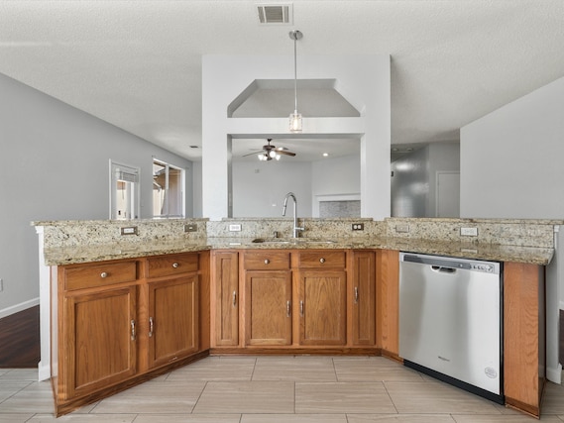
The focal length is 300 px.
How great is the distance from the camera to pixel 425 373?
2005 millimetres

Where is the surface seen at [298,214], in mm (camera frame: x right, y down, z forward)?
(509, 89, 8885)

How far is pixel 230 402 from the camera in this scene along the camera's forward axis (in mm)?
1792

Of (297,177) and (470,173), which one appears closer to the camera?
(470,173)

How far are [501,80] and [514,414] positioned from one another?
3.39 metres

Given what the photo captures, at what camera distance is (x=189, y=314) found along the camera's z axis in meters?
2.19

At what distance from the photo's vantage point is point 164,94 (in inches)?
154

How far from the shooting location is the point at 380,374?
2030mm

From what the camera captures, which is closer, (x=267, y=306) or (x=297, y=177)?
(x=267, y=306)

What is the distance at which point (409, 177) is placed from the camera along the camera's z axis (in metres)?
7.77

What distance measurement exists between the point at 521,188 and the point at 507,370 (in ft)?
10.5

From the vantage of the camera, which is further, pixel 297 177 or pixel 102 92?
pixel 297 177

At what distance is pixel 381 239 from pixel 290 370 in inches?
49.2

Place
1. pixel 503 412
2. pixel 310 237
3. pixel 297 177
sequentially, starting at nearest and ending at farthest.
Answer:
pixel 503 412
pixel 310 237
pixel 297 177

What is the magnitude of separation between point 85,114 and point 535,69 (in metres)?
5.92

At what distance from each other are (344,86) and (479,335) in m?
2.29

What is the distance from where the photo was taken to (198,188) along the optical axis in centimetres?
935

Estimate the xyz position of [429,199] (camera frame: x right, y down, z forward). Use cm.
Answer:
(332, -27, 665)

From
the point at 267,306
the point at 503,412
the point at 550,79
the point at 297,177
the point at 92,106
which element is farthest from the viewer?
the point at 297,177

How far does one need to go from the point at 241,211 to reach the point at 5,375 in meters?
7.12

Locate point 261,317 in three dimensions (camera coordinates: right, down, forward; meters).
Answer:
(-0.15, 0.80, 2.29)

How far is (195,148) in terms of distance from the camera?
24.0 ft

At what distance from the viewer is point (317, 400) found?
1.78 m
